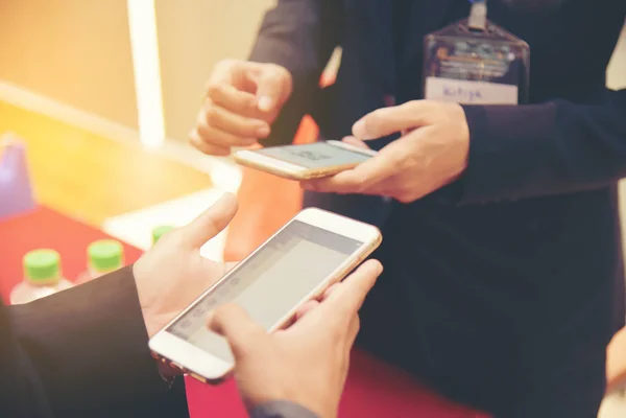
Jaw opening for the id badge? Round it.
In reality, the id badge is 0.10 meters wide.
